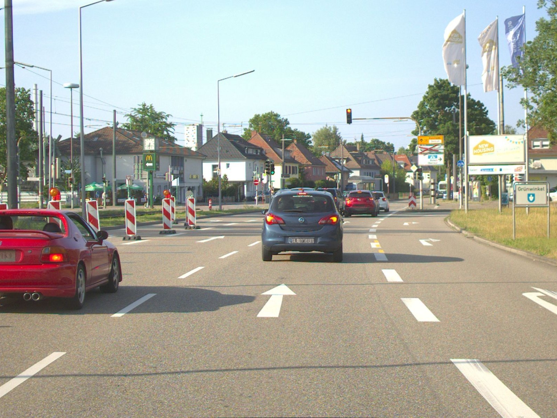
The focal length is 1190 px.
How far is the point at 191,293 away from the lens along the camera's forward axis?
17.2m

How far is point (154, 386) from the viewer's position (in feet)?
30.1

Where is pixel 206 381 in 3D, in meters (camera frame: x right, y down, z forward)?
(-0.56, 1.34, 9.34)

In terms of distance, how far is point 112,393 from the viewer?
29.8 feet

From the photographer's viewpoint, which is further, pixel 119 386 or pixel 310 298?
pixel 310 298

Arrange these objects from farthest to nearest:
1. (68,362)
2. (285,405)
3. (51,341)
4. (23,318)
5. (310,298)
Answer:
(310,298)
(23,318)
(51,341)
(68,362)
(285,405)

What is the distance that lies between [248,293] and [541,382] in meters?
7.94

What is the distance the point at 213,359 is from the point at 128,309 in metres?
4.24

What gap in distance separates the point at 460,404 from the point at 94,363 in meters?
3.39

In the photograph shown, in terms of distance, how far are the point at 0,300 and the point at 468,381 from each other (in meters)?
6.12

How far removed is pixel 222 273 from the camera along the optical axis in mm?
21164

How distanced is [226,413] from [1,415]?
4.95 ft

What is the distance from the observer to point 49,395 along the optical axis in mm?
8810

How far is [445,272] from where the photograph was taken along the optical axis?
21831 mm

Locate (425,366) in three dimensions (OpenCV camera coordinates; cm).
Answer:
(127, 135, 1030)

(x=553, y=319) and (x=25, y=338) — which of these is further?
(x=553, y=319)

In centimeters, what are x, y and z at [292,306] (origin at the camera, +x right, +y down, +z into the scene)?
(18, 124, 1541)

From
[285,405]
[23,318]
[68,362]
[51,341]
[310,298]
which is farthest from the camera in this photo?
[310,298]

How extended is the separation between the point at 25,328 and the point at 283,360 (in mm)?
3660

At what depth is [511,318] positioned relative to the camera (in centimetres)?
1428

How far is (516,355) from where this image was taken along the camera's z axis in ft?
36.2

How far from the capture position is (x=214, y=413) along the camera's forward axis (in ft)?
26.5

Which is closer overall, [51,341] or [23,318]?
[51,341]
